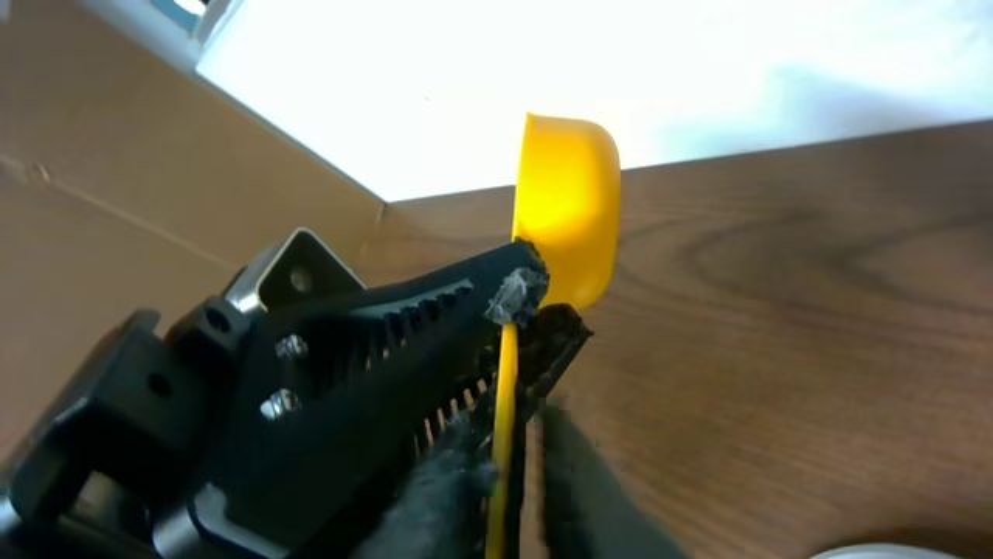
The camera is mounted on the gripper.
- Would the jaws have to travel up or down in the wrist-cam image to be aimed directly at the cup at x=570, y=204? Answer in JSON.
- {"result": "up"}
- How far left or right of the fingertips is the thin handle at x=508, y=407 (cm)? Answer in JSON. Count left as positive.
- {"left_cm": -0.3}
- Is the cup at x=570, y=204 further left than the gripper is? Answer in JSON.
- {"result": false}
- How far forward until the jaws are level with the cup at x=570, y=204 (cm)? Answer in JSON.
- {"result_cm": 5.9}
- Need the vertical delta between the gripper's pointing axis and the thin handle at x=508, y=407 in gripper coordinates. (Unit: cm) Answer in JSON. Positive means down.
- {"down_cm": -1.3}
